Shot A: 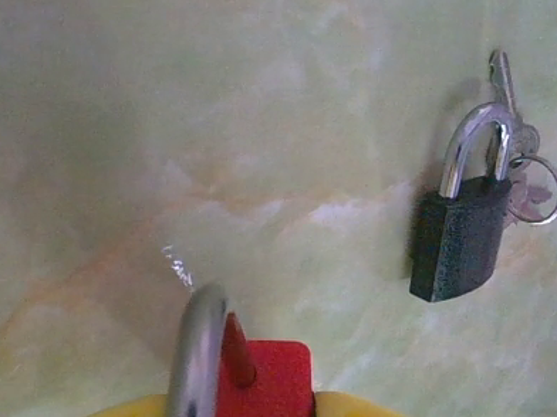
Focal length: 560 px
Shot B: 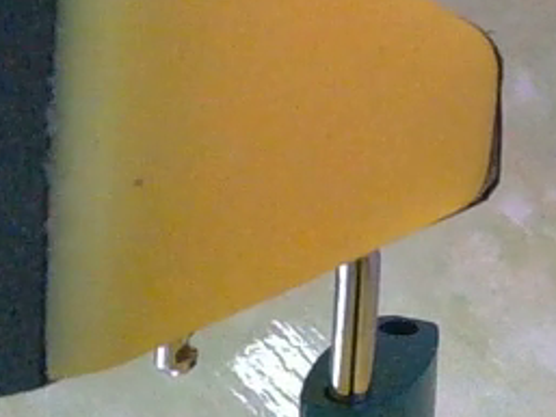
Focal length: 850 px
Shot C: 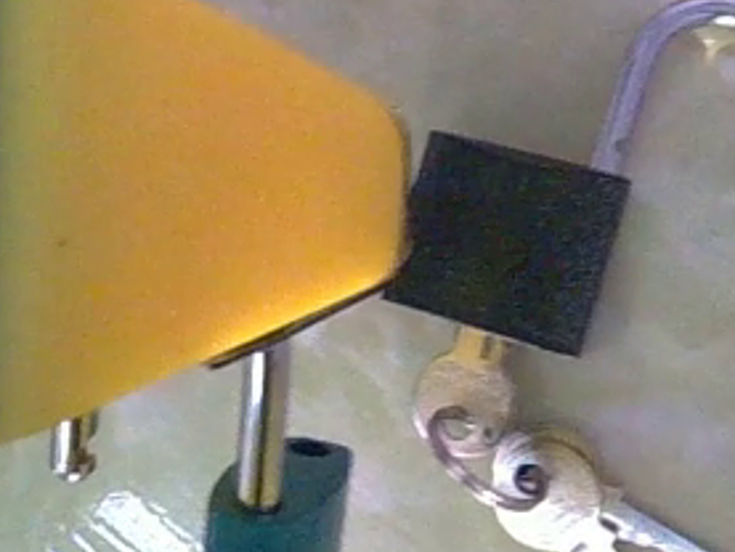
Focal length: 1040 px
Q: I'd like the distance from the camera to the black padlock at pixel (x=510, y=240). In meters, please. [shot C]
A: Approximately 0.157 meters.
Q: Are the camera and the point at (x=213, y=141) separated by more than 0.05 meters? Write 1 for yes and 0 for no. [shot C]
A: 1
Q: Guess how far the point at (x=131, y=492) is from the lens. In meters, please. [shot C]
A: 0.188 meters.
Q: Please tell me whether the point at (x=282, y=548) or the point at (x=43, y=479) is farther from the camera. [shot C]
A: The point at (x=43, y=479), I'd say.
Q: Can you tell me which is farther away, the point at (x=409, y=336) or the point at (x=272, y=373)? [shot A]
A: The point at (x=409, y=336) lies farther out.
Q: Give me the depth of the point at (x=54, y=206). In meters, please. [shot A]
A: Looks like 0.084 meters.
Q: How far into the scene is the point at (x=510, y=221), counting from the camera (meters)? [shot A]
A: I'd say 0.187 meters.
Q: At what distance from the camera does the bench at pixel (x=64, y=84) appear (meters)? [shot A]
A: 0.079 meters from the camera.
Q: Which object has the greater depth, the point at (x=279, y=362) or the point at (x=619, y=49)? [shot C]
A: The point at (x=619, y=49) sits farther back.
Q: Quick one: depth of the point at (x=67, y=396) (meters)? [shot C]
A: 0.068 meters or so.
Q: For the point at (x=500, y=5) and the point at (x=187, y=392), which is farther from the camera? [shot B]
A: The farther one is the point at (x=187, y=392).
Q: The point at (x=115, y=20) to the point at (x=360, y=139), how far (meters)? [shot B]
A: 0.021 meters or so.
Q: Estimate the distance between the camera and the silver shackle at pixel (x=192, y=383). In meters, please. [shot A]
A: Depth: 0.065 meters.
